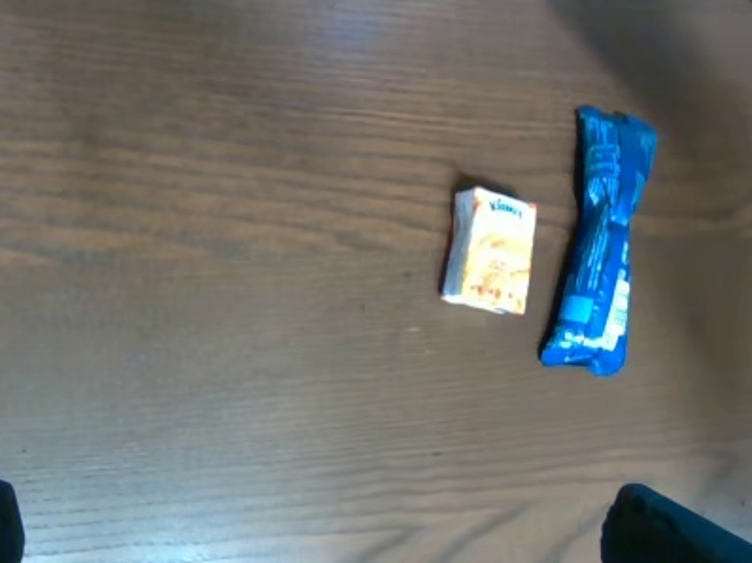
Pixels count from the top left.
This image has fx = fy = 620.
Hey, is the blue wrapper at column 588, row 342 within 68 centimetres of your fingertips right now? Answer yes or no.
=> Yes.
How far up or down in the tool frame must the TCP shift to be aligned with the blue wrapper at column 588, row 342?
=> Down by 14.3 centimetres.
